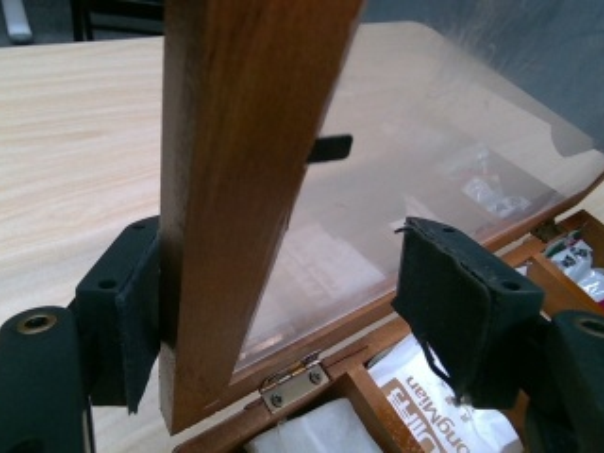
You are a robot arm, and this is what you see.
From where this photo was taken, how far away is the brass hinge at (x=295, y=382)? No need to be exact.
14 centimeters
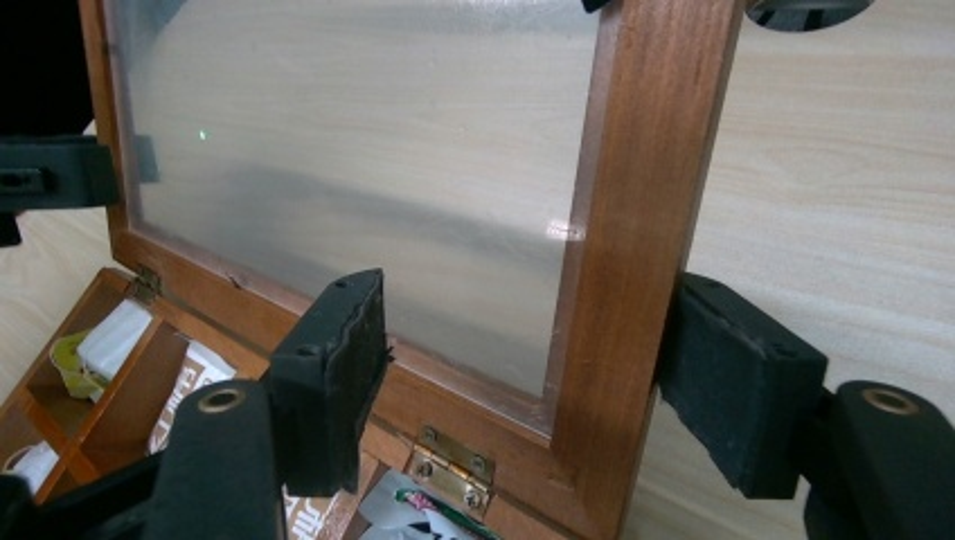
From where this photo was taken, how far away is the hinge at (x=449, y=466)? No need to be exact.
13 centimeters
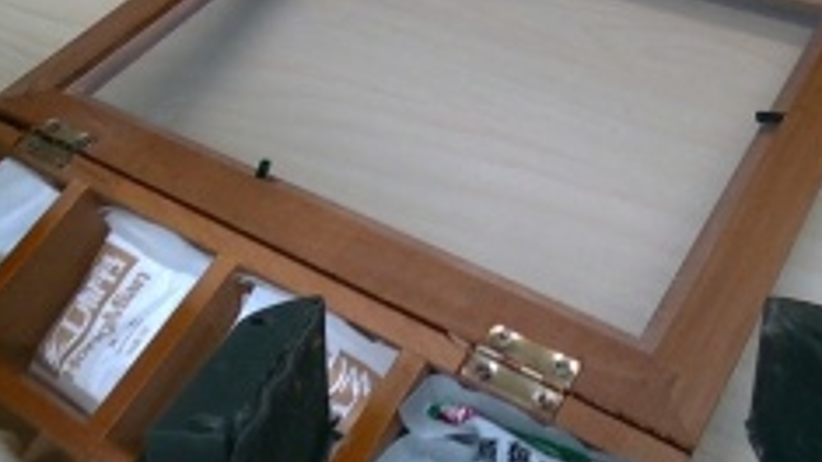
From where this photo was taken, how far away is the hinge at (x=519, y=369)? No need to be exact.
18 centimeters
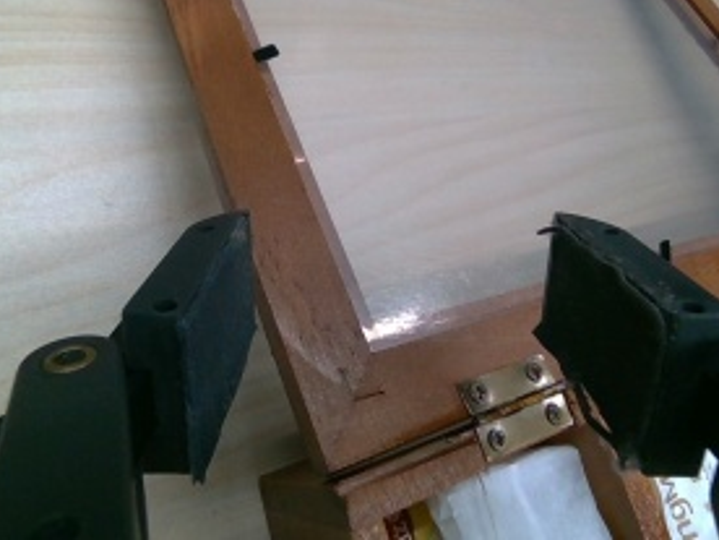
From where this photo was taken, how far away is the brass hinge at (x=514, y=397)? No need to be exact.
12 centimeters
